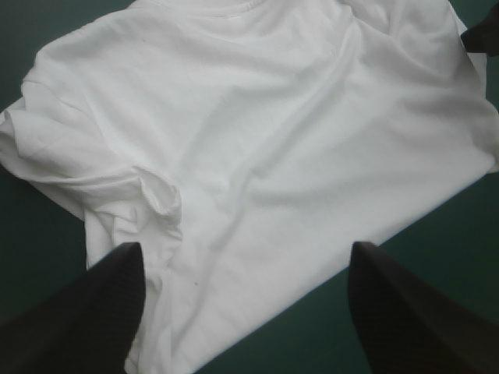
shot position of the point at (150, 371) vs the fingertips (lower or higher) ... Lower.
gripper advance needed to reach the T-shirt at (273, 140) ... 10 in.
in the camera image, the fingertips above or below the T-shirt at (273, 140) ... Below.
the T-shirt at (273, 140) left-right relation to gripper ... Right.
